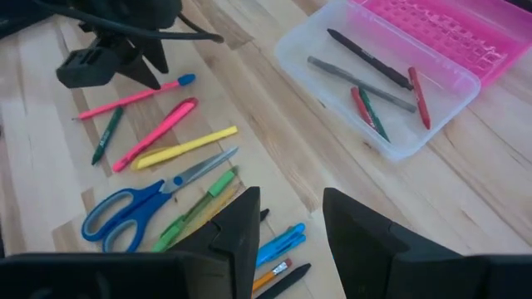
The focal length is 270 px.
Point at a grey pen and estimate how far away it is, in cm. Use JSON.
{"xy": [331, 69], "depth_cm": 36.0}
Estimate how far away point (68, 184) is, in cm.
33.9
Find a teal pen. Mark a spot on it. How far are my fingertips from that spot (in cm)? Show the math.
Where the fingertips would meet: at (292, 198), depth: about 10.9 cm
Teal pen: at (113, 123), depth: about 36.8 cm
Forward = object depth - fingertip depth = 36.8 - 10.9 = 25.9 cm
Right of the fingertips: about -22.0 cm
Down from the fingertips: about -5.8 cm
Distance = sqrt(forward^2 + right^2 + down^2) = sqrt(25.9^2 + (-22.0)^2 + (-5.8)^2) = 34.5 cm
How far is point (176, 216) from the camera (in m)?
0.306
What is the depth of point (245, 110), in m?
0.358
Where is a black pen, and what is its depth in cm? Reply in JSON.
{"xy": [391, 73], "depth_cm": 34.2}
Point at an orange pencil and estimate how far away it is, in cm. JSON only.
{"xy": [283, 266], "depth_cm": 26.9}
